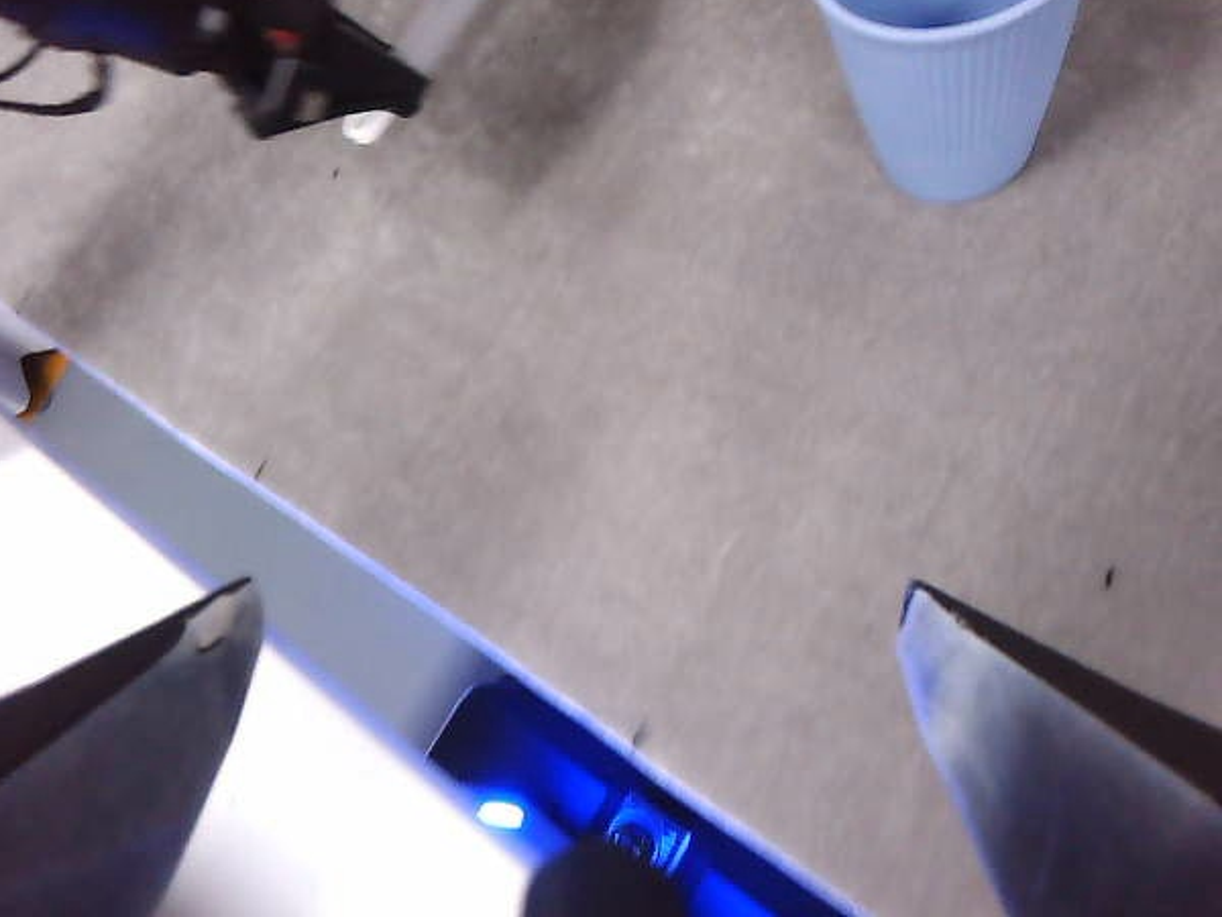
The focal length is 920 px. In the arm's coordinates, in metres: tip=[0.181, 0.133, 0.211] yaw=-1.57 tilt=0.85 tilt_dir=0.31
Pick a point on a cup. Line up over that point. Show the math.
Cup: at (933, 96)
Spot straight below the gripper: (776, 740)
Error right in the image ≈ 0.073 m
Error up in the image ≈ 0.174 m
Image right, in the arm's axes = (cos(yaw), sin(yaw)) = (cos(-1.57), sin(-1.57)) = (0.001, -1.000)
Image up, in the arm's axes = (-sin(yaw), cos(yaw)) = (1.000, 0.001)
Move = error right × image right + error up × image up = 0.073 × (0.001, -1.000) + 0.174 × (1.000, 0.001) = (0.174, -0.073) m
Goal = tip + move = (0.181, 0.133) + (0.174, -0.073) = (0.355, 0.060) m
Distance to move = √(0.174² + (-0.073)²) = 0.189 m
Already lined up (within 0.02 m)? 0.189 ≥ 0.02, so no
